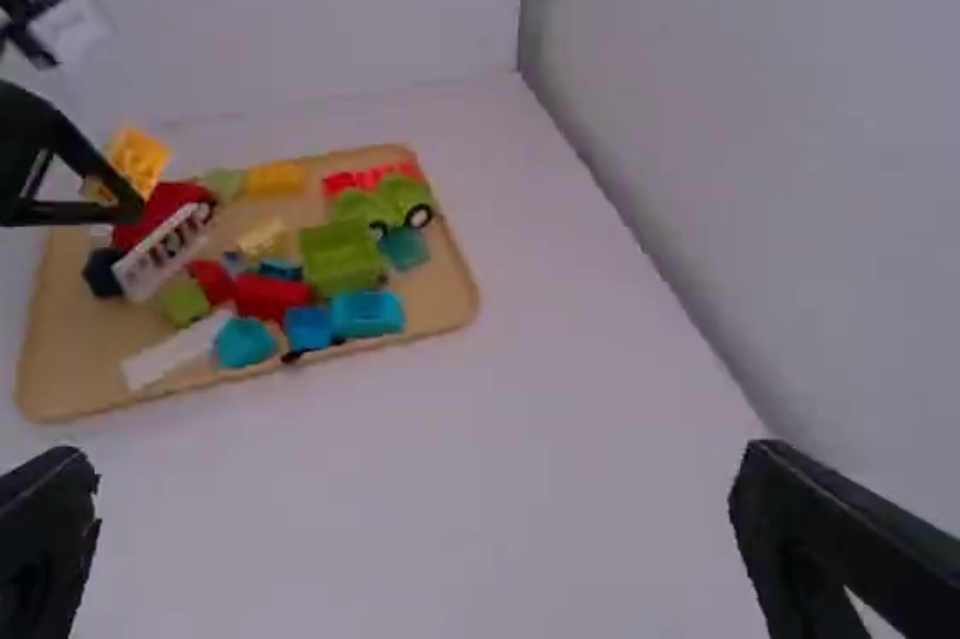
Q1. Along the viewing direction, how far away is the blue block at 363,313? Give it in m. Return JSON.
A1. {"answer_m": 0.550}

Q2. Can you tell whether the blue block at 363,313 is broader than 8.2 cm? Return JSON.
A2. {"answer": false}

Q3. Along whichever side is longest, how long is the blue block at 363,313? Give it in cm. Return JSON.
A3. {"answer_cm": 5.7}

